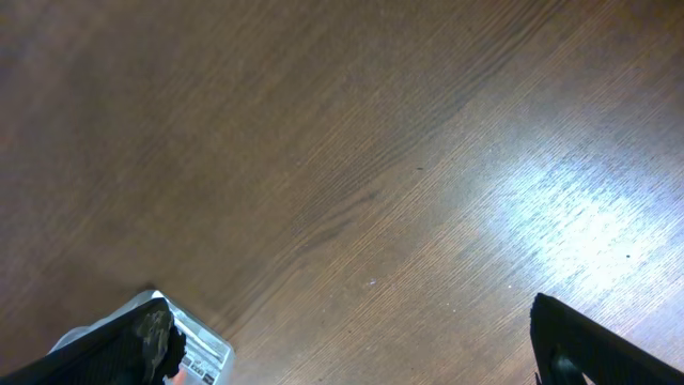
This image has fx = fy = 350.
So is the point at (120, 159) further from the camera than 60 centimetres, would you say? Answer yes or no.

No.

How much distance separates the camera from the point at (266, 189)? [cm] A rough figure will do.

32

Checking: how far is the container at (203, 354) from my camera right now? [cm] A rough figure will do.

30

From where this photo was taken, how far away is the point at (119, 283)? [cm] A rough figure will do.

34

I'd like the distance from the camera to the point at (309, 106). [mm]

308

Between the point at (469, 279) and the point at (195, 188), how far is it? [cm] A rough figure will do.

28

